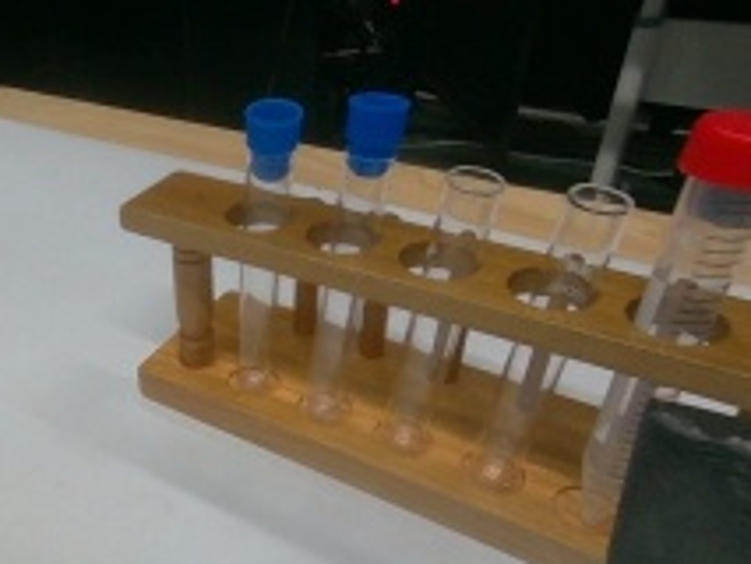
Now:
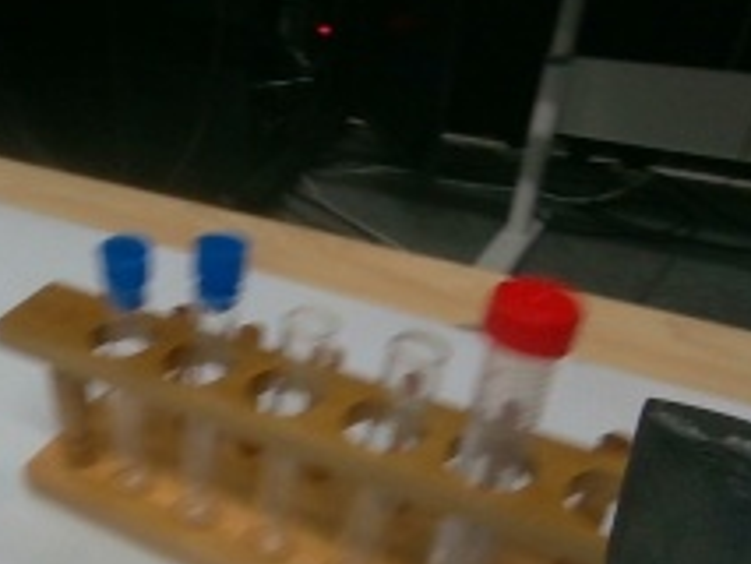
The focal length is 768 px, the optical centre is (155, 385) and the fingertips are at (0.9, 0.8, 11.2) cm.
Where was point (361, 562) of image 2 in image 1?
[503, 456]
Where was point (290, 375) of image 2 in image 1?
[444, 247]
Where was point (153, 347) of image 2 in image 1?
[292, 224]
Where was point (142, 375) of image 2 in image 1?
[287, 245]
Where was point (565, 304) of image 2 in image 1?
out of view
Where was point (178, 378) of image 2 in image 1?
[323, 251]
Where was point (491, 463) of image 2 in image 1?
[681, 319]
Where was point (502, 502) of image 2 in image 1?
[696, 355]
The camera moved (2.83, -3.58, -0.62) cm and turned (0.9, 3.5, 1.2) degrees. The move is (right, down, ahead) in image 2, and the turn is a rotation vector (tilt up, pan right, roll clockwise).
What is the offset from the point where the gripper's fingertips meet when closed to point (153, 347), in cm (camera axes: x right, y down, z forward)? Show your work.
In image 1: (292, 224)
Lens distortion: small
Corrected for the turn = (292, 224) rotated by (-0.9, -3.5, -1.2) degrees = (240, 236)
Disparity in y = 236 − 347 = -111 px
Pixels from centre = 236 − 385 = -149 px
Depth = (focal length × move down − pixels from centre × move ahead) / disparity = (768 × (-3.58) − (-149) × (-0.62)) / (-111) = (-2749.44 − 92.38) / (-111) = -2841.82 / (-111) = 25.6 cm
Right of the camera = (x − centre x) × depth / focal length = (153 − 155) × 25.6 / 768 = -0.1 cm
Down from the camera = (y − centre y) × depth / focal length = (347 − 385) × 25.6 / 768 = -1.3 cm
Offset = (right, down, depth) − fingertips = (-0.1, -1.3, 25.6) − (0.9, 0.8, 11.2) = (-1.0, -2.1, 14.4) cm
Between the fingers? no
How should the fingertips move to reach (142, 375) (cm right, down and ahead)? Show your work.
In image 1: (287, 245)
Lens distortion: small
Corrected for the turn = (287, 245) rotated by (-0.9, -3.5, -1.2) degrees = (236, 256)
Disparity in y = 256 − 375 = -119 px
Pixels from centre = 256 − 385 = -129 px
Depth = (focal length × move down − pixels from centre × move ahead) / disparity = (768 × (-3.58) − (-129) × (-0.62)) / (-119) = (-2749.44 − 79.98) / (-119) = -2829.42 / (-119) = 23.8 cm
Right of the camera = (x − centre x) × depth / focal length = (142 − 155) × 23.8 / 768 = -0.4 cm
Down from the camera = (y − centre y) × depth / focal length = (375 − 385) × 23.8 / 768 = -0.3 cm
Offset = (right, down, depth) − fingertips = (-0.4, -0.3, 23.8) − (0.9, 0.8, 11.2) = (-1.3, -1.1, 12.6) cm
Between the fingers? no
